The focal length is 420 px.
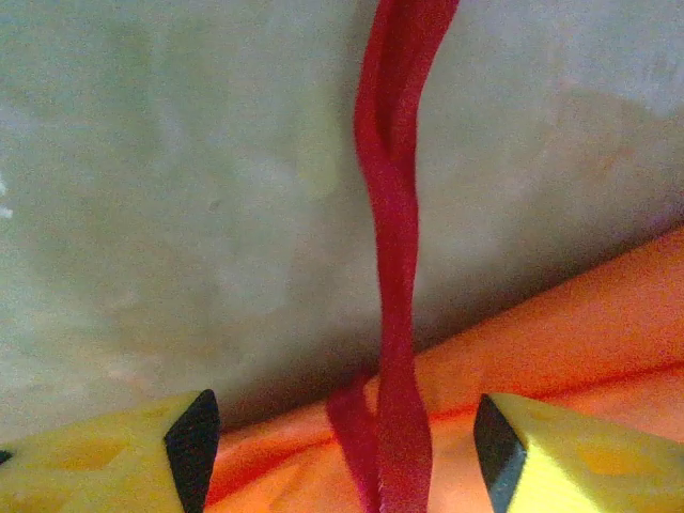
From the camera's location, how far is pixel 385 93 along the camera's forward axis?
67mm

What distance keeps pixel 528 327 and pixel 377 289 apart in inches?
1.59

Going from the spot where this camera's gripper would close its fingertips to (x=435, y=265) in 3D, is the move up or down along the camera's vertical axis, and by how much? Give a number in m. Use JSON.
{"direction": "up", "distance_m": 0.028}

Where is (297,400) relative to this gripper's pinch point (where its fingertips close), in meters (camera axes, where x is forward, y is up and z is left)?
(0.029, -0.013, 0.014)

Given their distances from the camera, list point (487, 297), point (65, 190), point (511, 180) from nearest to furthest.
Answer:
point (65, 190) → point (511, 180) → point (487, 297)

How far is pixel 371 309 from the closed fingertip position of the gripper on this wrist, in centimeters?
2.0

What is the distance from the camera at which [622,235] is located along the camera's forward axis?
116mm

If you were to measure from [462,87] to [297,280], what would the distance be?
0.161 ft

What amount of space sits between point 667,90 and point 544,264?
4.8cm

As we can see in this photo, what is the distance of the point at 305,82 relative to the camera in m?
0.063

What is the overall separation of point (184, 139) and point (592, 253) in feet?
0.363

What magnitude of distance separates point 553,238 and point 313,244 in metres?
0.064

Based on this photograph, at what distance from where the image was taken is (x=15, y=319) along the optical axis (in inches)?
2.97

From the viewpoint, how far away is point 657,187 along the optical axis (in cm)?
10.6

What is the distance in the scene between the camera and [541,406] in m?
0.082

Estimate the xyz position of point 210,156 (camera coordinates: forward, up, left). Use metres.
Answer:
(0.066, 0.016, 0.021)

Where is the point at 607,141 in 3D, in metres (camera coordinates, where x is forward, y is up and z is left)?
(0.090, 0.025, -0.057)

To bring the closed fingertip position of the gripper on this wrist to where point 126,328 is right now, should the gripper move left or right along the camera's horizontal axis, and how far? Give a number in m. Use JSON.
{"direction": "left", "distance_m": 0.045}

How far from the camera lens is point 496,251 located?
10.4 cm

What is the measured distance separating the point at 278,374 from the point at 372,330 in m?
0.028

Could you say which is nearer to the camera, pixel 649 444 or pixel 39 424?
pixel 649 444

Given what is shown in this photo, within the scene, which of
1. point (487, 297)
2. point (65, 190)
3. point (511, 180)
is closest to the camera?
point (65, 190)

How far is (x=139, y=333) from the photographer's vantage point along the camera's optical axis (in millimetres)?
87

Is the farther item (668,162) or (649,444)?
(668,162)

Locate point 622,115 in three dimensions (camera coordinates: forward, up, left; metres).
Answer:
(0.086, 0.029, -0.058)

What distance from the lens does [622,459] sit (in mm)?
68

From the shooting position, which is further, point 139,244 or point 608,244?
point 608,244
